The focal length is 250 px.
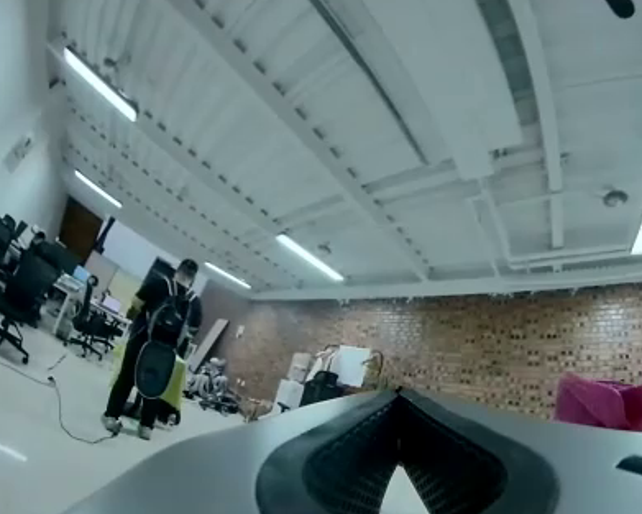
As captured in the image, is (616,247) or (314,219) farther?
(314,219)

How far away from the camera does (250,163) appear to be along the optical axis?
115.67 inches

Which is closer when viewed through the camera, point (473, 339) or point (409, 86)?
point (409, 86)

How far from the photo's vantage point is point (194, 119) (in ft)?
8.485

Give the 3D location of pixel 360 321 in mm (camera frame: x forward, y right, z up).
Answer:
(3927, 613, -1046)

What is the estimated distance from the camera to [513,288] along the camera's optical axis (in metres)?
2.349

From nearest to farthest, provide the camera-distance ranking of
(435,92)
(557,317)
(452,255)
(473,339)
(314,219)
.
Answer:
(435,92)
(557,317)
(473,339)
(452,255)
(314,219)

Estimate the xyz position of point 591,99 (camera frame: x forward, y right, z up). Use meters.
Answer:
(0.848, 1.695, 1.127)

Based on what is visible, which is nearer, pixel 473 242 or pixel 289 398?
pixel 473 242

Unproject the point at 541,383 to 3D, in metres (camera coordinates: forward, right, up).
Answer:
(1.656, 2.110, -1.305)

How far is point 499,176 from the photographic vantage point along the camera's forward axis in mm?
1752

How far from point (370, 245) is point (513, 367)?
241.6 centimetres

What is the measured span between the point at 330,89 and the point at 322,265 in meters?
2.355

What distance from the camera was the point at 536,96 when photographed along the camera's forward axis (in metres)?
0.978

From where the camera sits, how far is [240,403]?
4.253 m

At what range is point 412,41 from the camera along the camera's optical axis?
1.013 metres

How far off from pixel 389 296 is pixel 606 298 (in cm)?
293.9

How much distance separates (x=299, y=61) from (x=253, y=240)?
137.51 inches

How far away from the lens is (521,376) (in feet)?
6.045

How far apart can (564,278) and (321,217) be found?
10.360 ft

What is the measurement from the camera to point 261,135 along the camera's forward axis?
97.55 inches

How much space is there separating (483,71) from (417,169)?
1.162 metres

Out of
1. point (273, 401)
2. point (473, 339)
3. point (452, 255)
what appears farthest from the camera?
point (273, 401)
